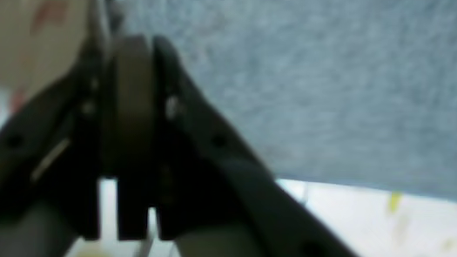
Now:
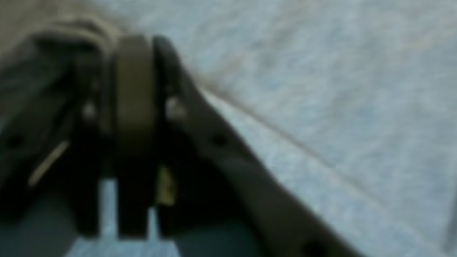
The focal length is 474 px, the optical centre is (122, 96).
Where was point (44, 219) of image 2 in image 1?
on the gripper
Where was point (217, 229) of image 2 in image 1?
on the gripper
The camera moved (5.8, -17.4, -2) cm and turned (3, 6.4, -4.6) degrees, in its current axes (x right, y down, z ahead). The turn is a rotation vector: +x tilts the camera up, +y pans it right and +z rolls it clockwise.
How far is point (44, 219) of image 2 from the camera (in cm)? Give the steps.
In image 1: it moves with the camera, so can't triangulate
Depth by eye ≈ 9.0 cm
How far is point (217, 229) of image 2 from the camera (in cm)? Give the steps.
In image 1: it moves with the camera, so can't triangulate
Depth by eye ≈ 8.1 cm
